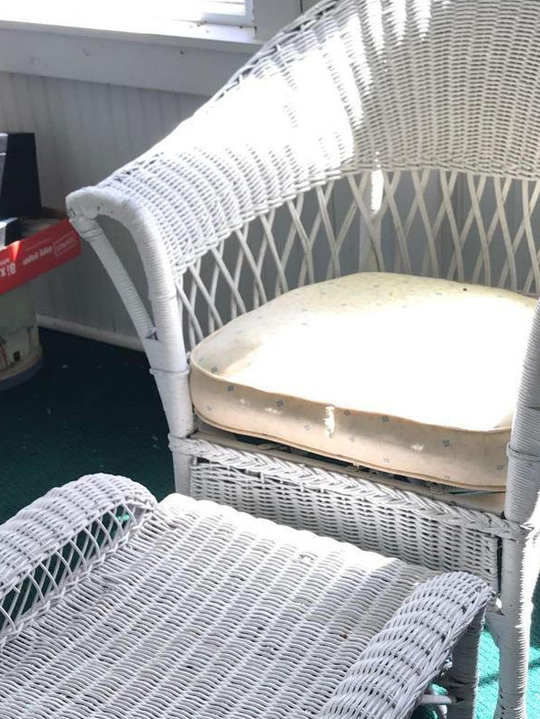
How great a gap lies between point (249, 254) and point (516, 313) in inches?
16.1

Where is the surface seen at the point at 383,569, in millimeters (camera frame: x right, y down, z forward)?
(137, 253, 1509)

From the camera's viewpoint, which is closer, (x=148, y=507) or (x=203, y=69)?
(x=148, y=507)

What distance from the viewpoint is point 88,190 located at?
1.63m

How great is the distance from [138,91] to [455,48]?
32.2 inches

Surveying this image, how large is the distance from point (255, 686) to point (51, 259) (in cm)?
139

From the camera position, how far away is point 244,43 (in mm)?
2311

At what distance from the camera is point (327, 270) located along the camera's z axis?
240 centimetres

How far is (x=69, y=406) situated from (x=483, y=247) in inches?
38.3

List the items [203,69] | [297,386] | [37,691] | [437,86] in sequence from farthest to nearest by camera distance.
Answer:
[203,69], [437,86], [297,386], [37,691]

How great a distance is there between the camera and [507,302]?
5.97 ft

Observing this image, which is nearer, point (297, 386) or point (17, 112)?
point (297, 386)

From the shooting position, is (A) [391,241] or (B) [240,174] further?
(A) [391,241]

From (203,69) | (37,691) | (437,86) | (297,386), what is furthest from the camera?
(203,69)

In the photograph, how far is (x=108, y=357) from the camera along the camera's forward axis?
2.78 metres

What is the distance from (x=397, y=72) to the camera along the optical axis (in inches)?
77.3

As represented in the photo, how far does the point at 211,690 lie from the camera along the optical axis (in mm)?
1354

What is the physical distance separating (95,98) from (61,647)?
1456 millimetres

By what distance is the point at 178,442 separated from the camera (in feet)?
5.71

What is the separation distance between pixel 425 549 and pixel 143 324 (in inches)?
18.6

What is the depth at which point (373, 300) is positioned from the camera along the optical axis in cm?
185

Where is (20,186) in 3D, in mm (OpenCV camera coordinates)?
(-493, -341, 2559)

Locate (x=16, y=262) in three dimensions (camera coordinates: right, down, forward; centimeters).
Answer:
(-48, -18, 245)
